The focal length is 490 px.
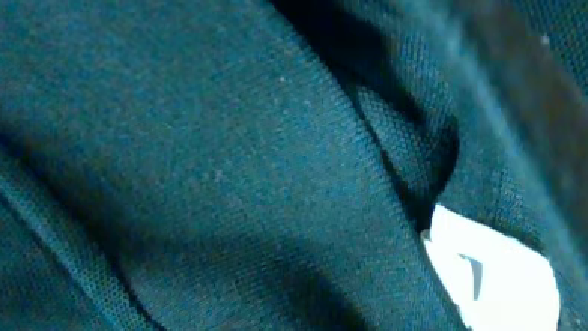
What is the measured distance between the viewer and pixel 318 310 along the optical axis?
98mm

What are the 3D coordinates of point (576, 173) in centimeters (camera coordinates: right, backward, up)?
(4.7, -7.6, -0.1)

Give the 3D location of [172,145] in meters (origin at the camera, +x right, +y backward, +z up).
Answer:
(-0.025, -0.107, 0.004)

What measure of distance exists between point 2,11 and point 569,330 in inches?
5.26

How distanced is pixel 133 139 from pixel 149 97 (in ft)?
0.033

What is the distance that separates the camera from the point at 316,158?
0.317 ft

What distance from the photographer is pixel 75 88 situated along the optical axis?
0.114 metres

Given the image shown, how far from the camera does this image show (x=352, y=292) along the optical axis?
0.097 m

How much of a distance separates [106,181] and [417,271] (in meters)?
0.072

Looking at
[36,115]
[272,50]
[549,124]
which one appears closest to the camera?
[549,124]

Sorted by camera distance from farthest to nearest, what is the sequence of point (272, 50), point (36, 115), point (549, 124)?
1. point (36, 115)
2. point (272, 50)
3. point (549, 124)

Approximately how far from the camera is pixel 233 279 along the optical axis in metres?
0.103

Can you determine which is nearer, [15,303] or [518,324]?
[518,324]

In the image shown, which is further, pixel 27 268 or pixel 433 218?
pixel 27 268

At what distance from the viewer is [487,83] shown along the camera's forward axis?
0.264 ft

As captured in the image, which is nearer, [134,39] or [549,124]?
[549,124]

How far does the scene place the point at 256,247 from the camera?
0.102 m

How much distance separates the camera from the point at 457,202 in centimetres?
8.9

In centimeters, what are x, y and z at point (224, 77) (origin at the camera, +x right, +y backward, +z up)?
(-1.4, -10.2, 1.8)

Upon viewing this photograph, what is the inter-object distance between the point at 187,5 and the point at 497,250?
0.254ft

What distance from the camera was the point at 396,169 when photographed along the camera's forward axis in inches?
3.65

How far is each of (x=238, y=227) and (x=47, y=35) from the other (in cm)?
6.0
